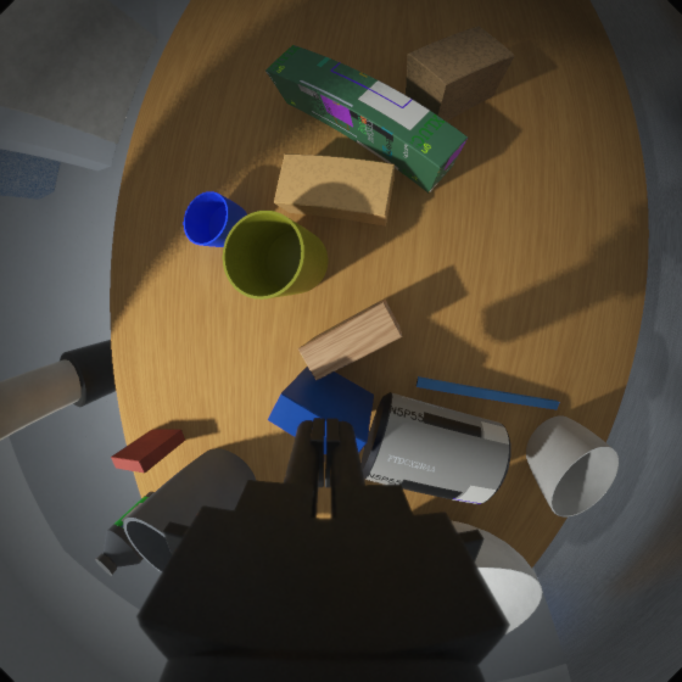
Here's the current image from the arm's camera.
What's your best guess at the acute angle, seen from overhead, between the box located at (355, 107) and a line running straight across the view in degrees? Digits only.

39

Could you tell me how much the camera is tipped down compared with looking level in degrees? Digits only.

76

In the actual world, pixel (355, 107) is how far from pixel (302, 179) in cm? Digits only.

6.8

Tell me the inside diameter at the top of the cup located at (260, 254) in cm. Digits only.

5.4

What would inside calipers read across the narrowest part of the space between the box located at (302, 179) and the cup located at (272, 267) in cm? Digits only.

1.4

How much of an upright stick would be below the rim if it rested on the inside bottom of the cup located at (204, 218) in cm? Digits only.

3.6

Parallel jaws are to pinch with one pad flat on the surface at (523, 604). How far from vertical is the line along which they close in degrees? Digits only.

81

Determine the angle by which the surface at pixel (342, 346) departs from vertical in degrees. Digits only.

90

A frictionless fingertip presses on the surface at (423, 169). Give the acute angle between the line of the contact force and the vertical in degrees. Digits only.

90

